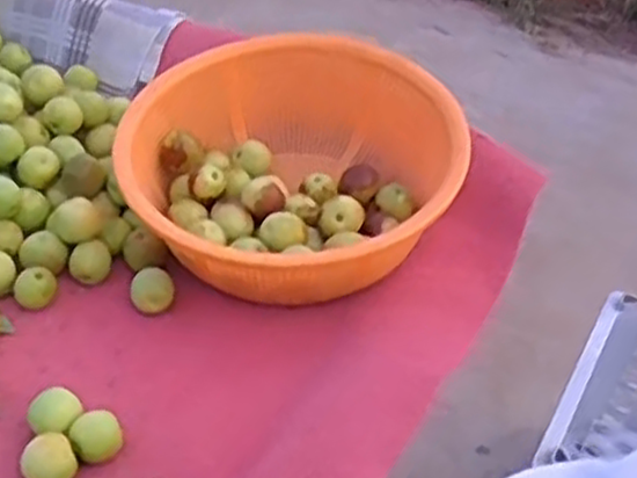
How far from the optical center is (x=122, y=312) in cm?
63.5

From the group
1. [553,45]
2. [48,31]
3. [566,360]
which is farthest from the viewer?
[553,45]

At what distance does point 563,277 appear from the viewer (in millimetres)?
1329

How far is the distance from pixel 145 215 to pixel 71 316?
9.9 cm

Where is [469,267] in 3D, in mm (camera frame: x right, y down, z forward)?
(115, 22, 669)

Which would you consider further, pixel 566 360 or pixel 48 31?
pixel 566 360

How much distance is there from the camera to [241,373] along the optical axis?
1.982ft

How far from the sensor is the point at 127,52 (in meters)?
0.794

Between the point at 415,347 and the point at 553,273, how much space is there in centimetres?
77.3

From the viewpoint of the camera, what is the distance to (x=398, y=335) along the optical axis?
0.624 meters

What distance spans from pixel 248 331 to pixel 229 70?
24.2 cm

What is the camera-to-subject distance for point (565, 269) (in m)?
1.350

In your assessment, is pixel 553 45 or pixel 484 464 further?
pixel 553 45

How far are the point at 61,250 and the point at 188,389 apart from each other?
6.15 inches

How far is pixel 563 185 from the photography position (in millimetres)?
1459

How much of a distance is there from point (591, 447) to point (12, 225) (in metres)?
0.709

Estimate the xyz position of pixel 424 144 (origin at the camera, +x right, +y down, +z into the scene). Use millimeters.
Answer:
(90, -80, 747)

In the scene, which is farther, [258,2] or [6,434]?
[258,2]

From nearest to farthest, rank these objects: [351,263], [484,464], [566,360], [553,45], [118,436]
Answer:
[118,436], [351,263], [484,464], [566,360], [553,45]

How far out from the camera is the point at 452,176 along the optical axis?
62.6 centimetres

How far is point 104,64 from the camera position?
80.3cm

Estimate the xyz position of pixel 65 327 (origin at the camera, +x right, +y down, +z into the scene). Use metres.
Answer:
(-0.184, 0.064, 0.620)

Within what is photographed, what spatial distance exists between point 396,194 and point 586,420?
0.480 m
